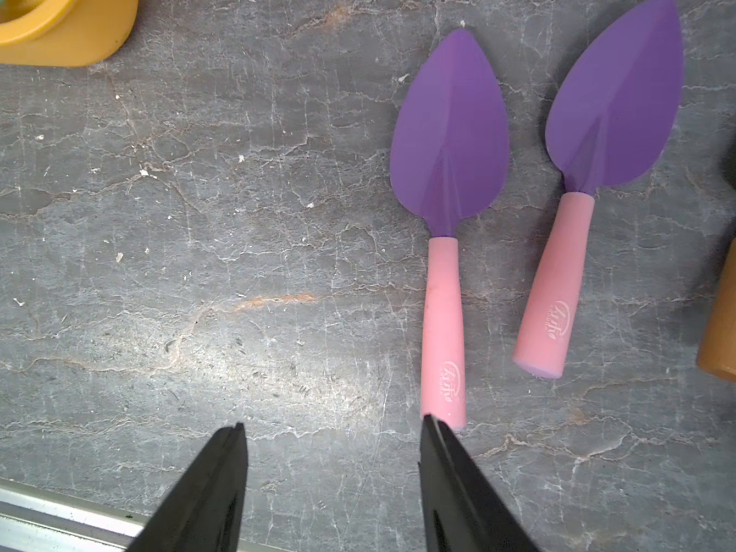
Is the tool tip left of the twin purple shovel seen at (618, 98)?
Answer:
Yep
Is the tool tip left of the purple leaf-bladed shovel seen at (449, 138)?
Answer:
Yep
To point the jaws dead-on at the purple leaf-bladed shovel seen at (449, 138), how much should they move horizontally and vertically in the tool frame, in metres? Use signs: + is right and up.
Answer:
0.073, 0.043
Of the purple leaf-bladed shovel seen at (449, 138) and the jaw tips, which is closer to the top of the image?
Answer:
The purple leaf-bladed shovel seen at (449, 138)
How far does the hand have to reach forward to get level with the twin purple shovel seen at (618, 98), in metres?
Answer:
0.175
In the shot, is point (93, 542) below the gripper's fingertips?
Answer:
Yep
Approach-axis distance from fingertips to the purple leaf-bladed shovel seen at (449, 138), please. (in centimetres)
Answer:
16.7
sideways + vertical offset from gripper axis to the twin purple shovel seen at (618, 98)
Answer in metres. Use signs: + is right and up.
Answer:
0.174, 0.064
